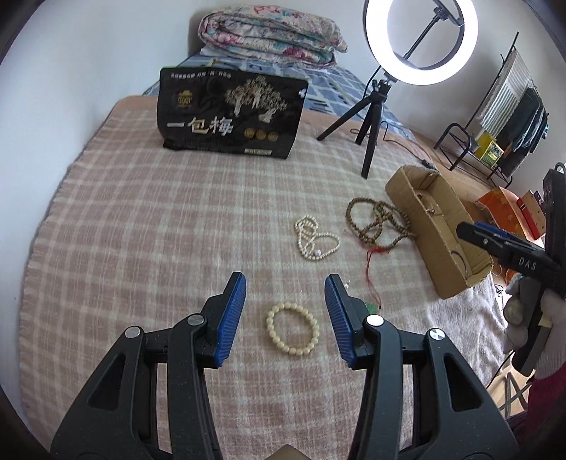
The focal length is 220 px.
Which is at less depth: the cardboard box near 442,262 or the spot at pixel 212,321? the spot at pixel 212,321
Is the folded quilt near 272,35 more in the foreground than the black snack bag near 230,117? nope
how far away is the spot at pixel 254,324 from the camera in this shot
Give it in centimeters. 21.5 cm
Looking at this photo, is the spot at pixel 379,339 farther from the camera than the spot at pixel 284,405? nope
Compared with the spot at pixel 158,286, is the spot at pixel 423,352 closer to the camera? yep
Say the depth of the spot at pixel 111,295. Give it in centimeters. 18.1 cm
